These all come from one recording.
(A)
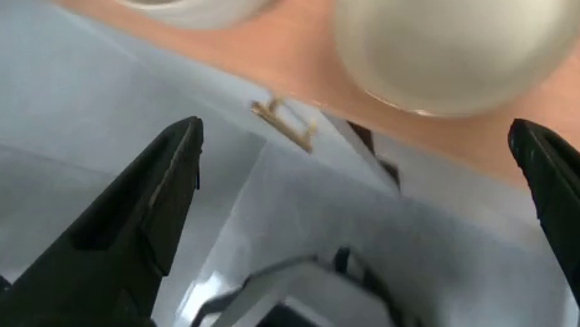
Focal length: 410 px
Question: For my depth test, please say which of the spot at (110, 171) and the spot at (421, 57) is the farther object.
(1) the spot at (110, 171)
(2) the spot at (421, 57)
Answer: (1)

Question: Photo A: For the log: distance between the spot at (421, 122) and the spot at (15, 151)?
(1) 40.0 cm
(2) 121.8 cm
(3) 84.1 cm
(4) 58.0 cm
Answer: (4)

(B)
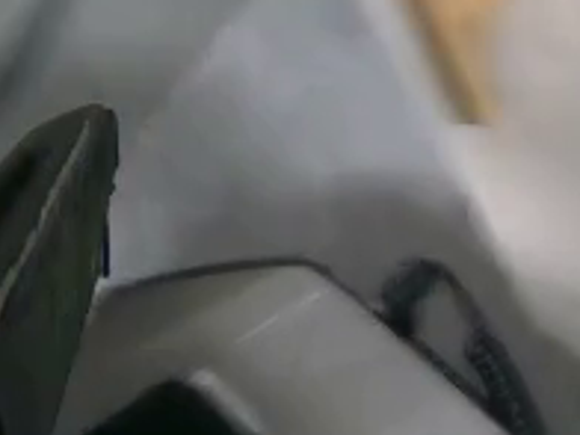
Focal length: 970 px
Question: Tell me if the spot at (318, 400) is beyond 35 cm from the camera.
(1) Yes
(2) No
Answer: (1)

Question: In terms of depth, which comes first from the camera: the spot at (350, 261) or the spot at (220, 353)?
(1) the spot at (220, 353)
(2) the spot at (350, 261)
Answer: (1)

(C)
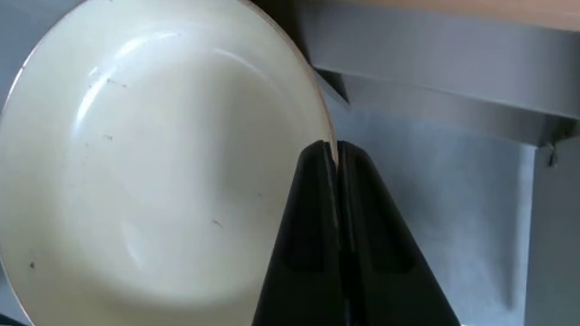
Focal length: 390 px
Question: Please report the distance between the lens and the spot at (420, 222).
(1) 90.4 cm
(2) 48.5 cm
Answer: (1)

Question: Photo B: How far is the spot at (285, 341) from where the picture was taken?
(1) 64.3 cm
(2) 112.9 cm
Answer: (1)

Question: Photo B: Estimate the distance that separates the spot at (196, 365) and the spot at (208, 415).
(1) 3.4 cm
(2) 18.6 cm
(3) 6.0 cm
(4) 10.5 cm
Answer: (1)

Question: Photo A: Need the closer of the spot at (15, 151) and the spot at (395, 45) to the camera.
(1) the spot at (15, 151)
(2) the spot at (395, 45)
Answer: (2)

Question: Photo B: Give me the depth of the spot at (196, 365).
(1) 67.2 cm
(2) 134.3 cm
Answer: (1)

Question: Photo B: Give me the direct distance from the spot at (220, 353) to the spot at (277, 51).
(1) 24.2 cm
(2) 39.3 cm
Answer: (2)

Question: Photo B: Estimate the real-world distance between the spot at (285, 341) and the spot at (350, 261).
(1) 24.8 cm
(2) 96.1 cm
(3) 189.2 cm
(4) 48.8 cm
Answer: (1)

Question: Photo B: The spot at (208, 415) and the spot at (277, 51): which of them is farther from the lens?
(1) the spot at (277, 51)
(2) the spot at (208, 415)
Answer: (1)

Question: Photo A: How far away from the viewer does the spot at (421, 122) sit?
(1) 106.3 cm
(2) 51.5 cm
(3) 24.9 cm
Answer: (3)

